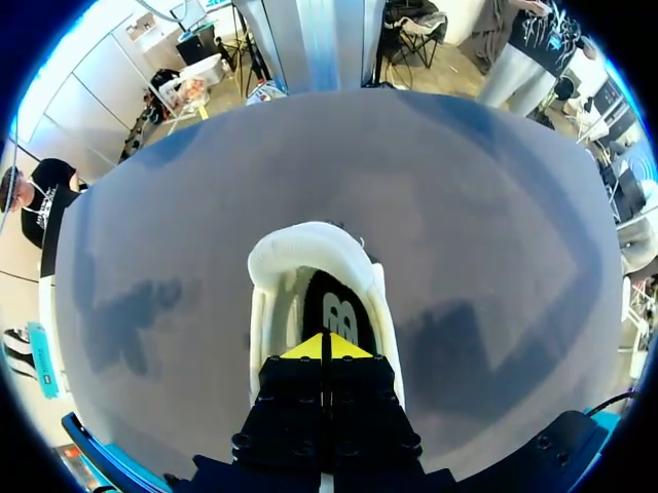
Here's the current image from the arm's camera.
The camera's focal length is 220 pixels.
Quick sanity check: the point at (177, 203) more than 9 cm out from the camera? Return a boolean.
true
Quick sanity check: the point at (430, 271) more than 30 cm out from the camera? Return a boolean.
false
Quick sanity check: the point at (415, 195) more than 14 cm out from the camera? Return a boolean.
true
Quick sanity check: the point at (229, 136) more than 50 cm out from the camera? Return a boolean.
false
Quick sanity check: the point at (332, 124) more than 9 cm out from the camera? Return a boolean.
true
Quick sanity check: the point at (337, 404) more than 10 cm out from the camera? Return a boolean.
false
How much distance separates the camera from the point at (238, 405)? I need it in cm. Answer in a sentence.
The camera sees the point at (238, 405) at a depth of 16.7 cm.
